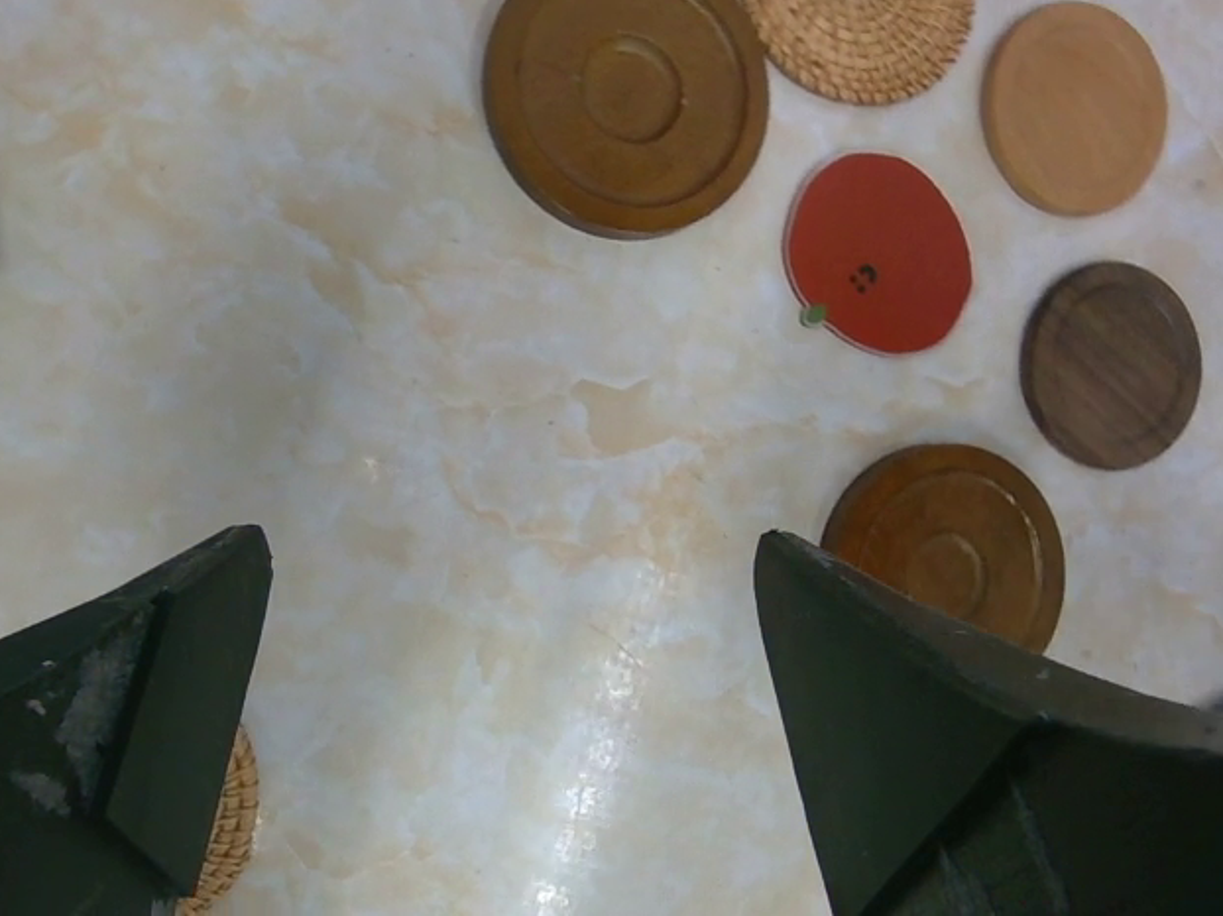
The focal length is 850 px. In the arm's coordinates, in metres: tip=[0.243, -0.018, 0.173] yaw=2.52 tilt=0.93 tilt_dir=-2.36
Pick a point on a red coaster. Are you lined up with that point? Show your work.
Red coaster: at (875, 248)
Spot straight below the gripper: (405, 518)
Offset right in the picture: about 0.186 m
Offset up in the picture: about 0.108 m
Picture right, in the arm's axes = (cos(yaw), sin(yaw)) = (cos(2.52), sin(2.52)) = (-0.813, 0.582)
Picture up, in the arm's axes = (-sin(yaw), cos(yaw)) = (-0.582, -0.813)
Move = offset right * picture right + offset up * picture up = 0.186 * (-0.813, 0.582) + 0.108 * (-0.582, -0.813) = (-0.214, 0.020) m
Target = tip + move = (0.243, -0.018) + (-0.214, 0.020) = (0.029, 0.002) m
Length of the move = sqrt((-0.214)^2 + 0.020^2) = 0.215 m
Lined up (within 0.02 m)? 0.215 >= 0.02, so no
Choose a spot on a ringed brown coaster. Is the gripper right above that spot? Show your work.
Ringed brown coaster: at (628, 89)
Spot straight below the gripper: (405, 518)
Offset right in the picture: about 0.078 m
Offset up in the picture: about 0.158 m
Picture right, in the arm's axes = (cos(yaw), sin(yaw)) = (cos(2.52), sin(2.52)) = (-0.813, 0.582)
Picture up, in the arm's axes = (-sin(yaw), cos(yaw)) = (-0.582, -0.813)
Move = offset right * picture right + offset up * picture up = 0.078 * (-0.813, 0.582) + 0.158 * (-0.582, -0.813) = (-0.155, -0.083) m
Target = tip + move = (0.243, -0.018) + (-0.155, -0.083) = (0.088, -0.101) m
Length of the move = sqrt((-0.155)^2 + (-0.083)^2) = 0.176 m
Lined up (within 0.02 m)? 0.176 >= 0.02, so no
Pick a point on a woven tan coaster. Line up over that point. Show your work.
Woven tan coaster: at (864, 32)
Spot straight below the gripper: (405, 518)
Offset right in the picture: about 0.179 m
Offset up in the picture: about 0.193 m
Picture right, in the arm's axes = (cos(yaw), sin(yaw)) = (cos(2.52), sin(2.52)) = (-0.813, 0.582)
Picture up, in the arm's axes = (-sin(yaw), cos(yaw)) = (-0.582, -0.813)
Move = offset right * picture right + offset up * picture up = 0.179 * (-0.813, 0.582) + 0.193 * (-0.582, -0.813) = (-0.258, -0.053) m
Target = tip + move = (0.243, -0.018) + (-0.258, -0.053) = (-0.015, -0.071) m
Length of the move = sqrt((-0.258)^2 + (-0.053)^2) = 0.263 m
Lined up to begin with (within 0.02 m)? 0.263 >= 0.02, so no
